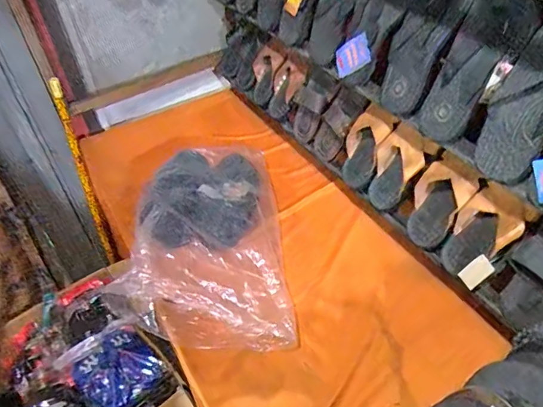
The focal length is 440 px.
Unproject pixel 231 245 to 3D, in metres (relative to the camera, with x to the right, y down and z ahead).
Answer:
(-0.083, 0.089, 0.919)

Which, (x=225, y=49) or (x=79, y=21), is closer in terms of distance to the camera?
(x=79, y=21)

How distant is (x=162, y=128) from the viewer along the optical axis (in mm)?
1295

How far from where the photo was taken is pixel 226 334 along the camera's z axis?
2.721ft

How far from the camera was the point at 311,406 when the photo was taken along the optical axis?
2.465ft

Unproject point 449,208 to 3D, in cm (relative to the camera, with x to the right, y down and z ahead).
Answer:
(31.5, 0.9, 77.6)

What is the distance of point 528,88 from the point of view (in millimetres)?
596

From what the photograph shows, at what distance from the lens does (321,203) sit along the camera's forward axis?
109.1 centimetres

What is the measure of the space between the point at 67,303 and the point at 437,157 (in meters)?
1.194

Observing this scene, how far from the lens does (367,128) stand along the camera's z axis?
906 millimetres

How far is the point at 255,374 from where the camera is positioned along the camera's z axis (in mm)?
783

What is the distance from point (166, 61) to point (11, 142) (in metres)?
0.741

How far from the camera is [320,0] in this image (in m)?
0.895

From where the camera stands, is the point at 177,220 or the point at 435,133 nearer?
the point at 435,133

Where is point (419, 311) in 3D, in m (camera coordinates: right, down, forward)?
(0.302, 0.221, 0.892)

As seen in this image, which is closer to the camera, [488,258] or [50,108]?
[488,258]

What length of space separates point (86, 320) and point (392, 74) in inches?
43.63

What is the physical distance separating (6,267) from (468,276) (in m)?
1.152

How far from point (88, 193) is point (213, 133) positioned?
1.396ft

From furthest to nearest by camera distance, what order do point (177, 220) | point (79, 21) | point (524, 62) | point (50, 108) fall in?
point (79, 21), point (50, 108), point (177, 220), point (524, 62)

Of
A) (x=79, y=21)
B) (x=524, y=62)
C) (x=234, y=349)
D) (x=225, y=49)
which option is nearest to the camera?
(x=524, y=62)

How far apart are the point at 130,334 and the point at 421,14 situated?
41.89 inches

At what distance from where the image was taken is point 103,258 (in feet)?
4.911
